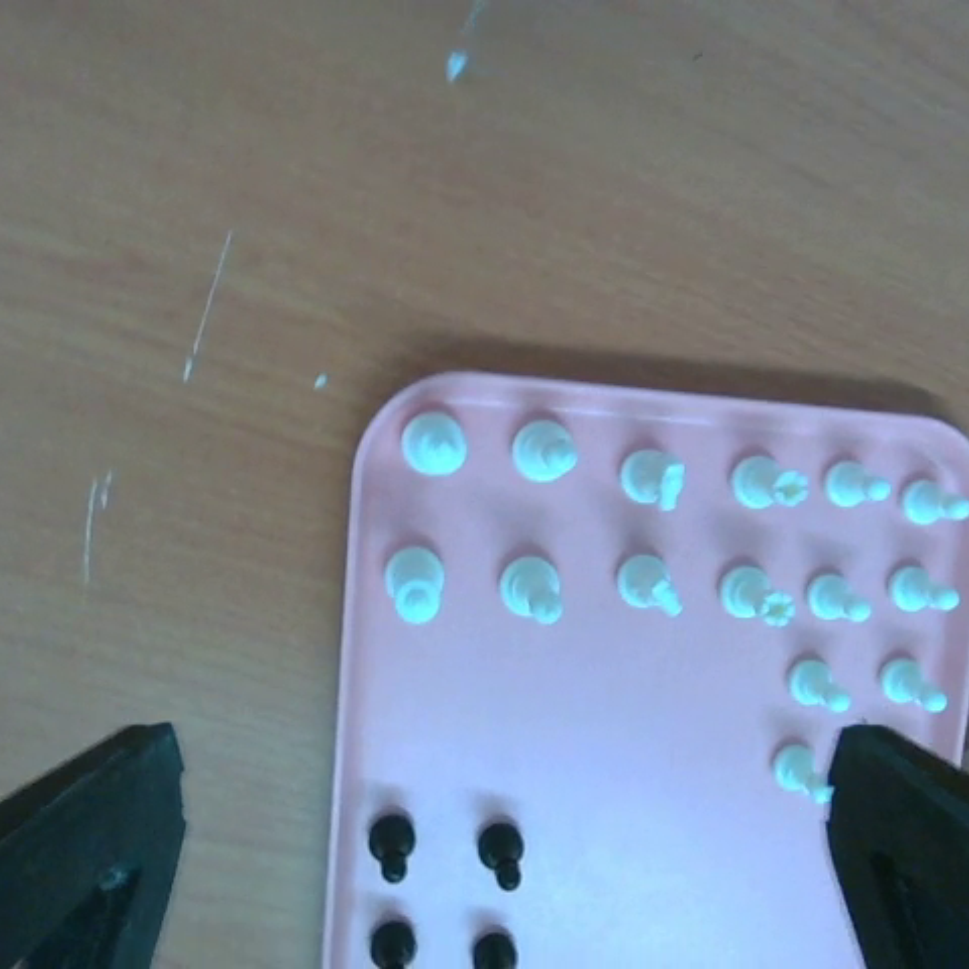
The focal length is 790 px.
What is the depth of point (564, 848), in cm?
27.4
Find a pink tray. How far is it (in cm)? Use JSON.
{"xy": [618, 727], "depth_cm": 27.3}
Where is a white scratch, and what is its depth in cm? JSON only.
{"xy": [192, 358], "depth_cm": 24.3}
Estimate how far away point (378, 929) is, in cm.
26.5
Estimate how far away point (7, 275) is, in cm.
23.3
